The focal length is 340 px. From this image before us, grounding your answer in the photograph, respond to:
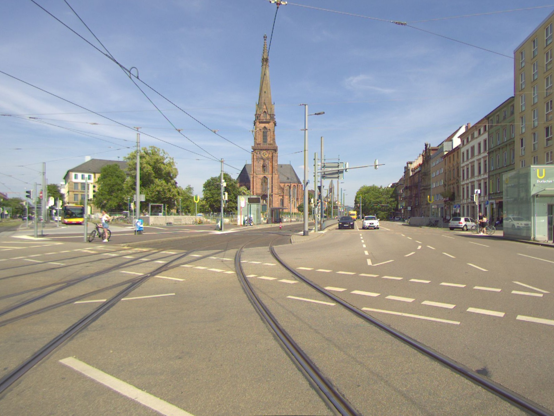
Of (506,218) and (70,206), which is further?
(70,206)

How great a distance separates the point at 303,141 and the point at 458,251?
1434 centimetres

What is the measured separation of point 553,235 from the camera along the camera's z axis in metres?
17.3

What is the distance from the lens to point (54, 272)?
8.90 meters

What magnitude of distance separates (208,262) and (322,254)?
406 cm

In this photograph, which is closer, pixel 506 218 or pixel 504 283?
pixel 504 283

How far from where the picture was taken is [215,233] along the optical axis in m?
26.0

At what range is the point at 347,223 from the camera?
38.9 m

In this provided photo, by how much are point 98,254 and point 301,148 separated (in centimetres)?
1556

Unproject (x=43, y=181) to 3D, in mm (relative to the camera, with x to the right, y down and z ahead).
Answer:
(-26613, -2923, 40383)

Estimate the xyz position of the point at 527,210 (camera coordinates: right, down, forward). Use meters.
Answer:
(14.54, 0.12, 19.04)

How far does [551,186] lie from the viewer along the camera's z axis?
18.9 meters

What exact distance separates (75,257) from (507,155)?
5252 centimetres

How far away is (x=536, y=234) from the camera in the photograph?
745 inches

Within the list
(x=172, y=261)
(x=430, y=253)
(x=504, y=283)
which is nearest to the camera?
(x=504, y=283)

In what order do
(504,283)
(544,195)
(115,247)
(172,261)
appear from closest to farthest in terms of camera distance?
(504,283) < (172,261) < (115,247) < (544,195)

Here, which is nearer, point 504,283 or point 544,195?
point 504,283

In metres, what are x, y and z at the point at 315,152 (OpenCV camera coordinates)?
(3.58, -4.88, 31.16)

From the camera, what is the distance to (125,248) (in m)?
14.8

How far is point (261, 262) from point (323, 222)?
28.1 m

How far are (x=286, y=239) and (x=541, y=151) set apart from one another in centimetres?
3559

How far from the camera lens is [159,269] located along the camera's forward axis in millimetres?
9278

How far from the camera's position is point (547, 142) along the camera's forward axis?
36.2 metres
